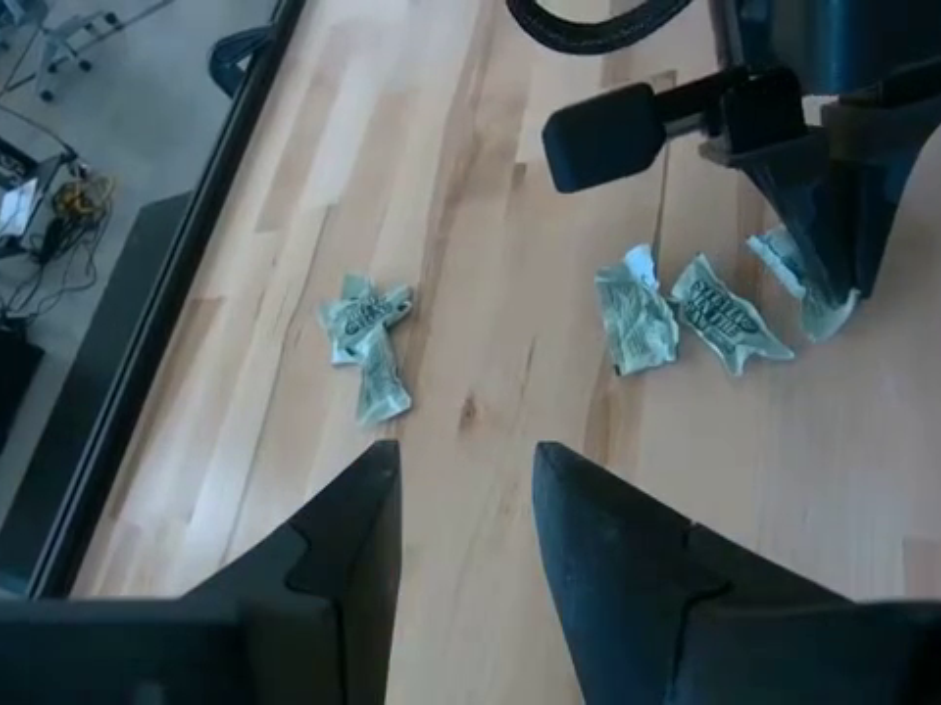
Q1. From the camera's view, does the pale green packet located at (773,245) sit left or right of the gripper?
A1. right

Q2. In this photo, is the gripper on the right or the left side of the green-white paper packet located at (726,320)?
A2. left

